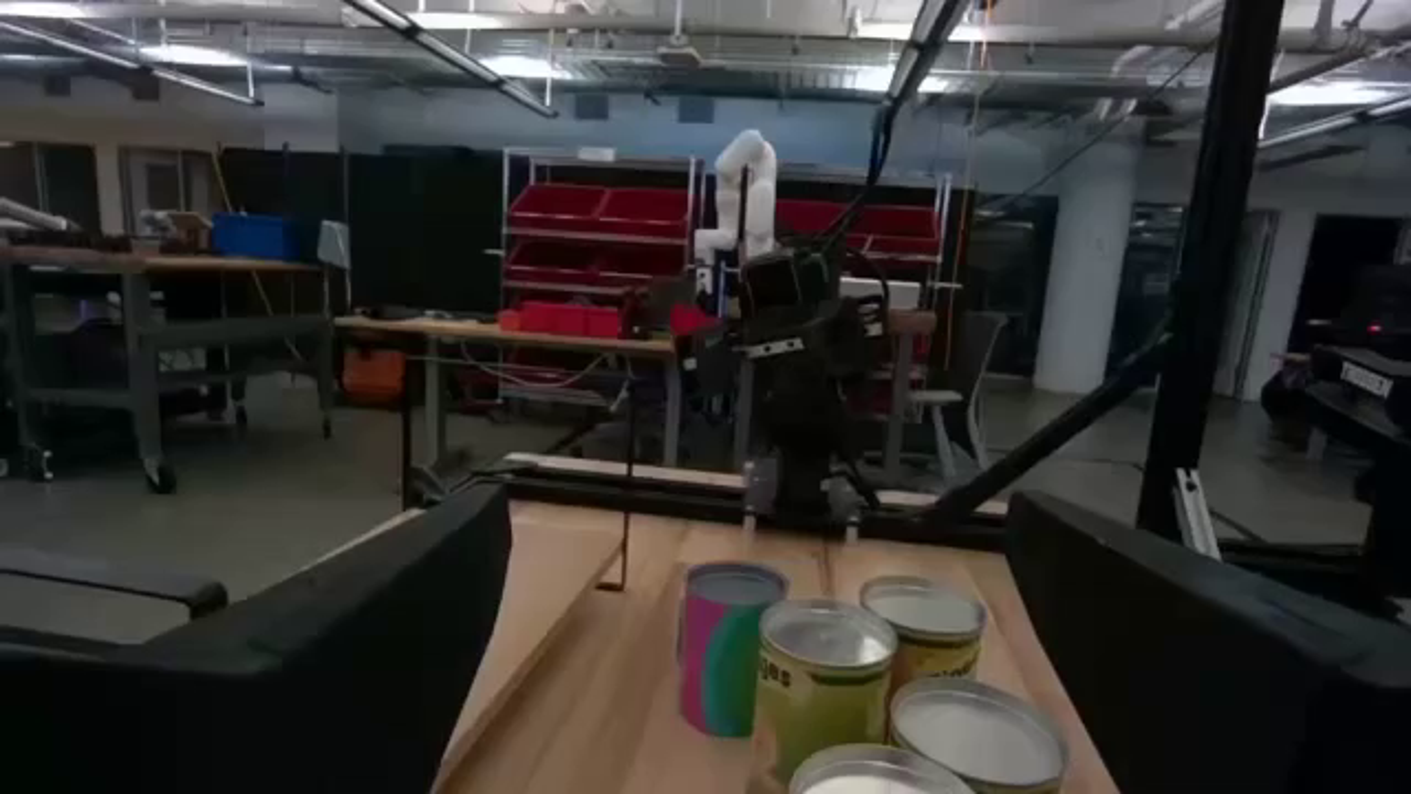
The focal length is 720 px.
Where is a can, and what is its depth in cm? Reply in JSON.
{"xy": [733, 587], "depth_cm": 43.7}
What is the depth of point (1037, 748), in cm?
27.6
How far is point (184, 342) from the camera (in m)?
3.11
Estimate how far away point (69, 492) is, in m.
2.83
